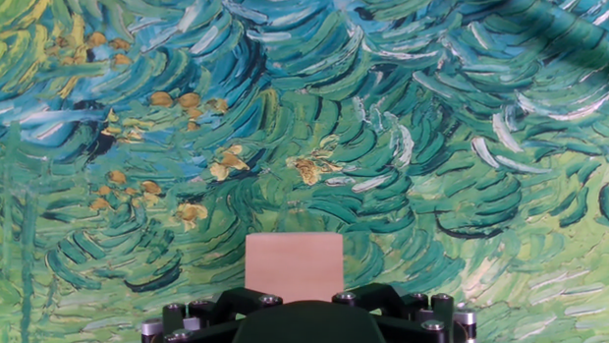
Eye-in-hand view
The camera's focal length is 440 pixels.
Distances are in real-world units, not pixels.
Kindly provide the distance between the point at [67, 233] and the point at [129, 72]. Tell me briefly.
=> Just about 0.128 metres.
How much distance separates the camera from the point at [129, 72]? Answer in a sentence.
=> Its depth is about 0.342 metres.
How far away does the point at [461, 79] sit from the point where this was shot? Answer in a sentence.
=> The depth is 0.352 metres.
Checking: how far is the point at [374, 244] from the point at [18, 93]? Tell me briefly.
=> Around 0.291 metres, point to point.
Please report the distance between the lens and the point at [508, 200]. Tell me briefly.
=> Somewhere near 0.344 metres.
